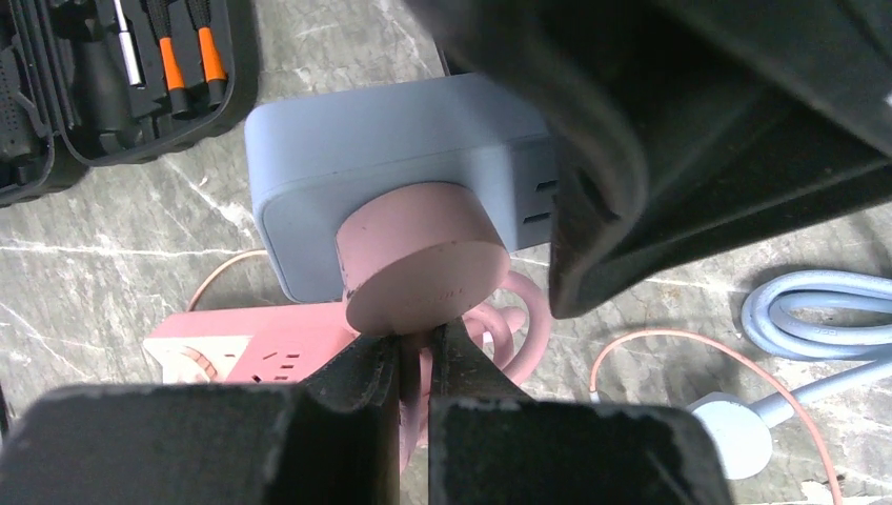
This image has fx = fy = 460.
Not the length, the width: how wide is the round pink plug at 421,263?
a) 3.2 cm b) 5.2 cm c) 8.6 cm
a
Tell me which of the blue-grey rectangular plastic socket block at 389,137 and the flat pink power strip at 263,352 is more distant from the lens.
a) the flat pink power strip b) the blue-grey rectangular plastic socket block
a
